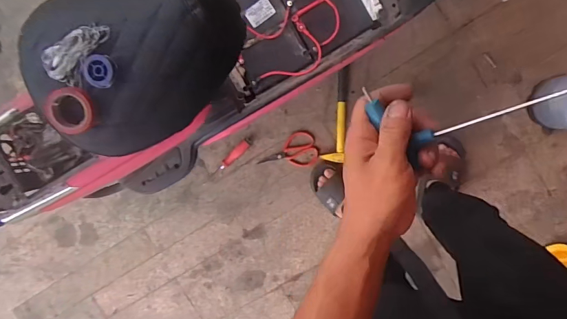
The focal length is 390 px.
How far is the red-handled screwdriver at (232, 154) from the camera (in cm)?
128.6
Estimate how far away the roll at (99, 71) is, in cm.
49.9
